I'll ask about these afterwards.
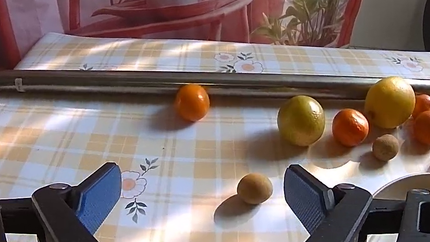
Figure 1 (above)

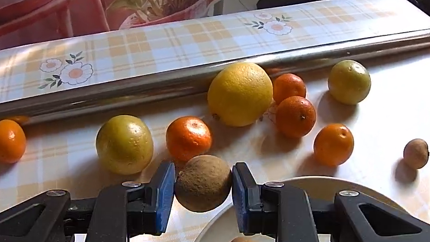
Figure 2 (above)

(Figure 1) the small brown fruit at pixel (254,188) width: 28 millimeters
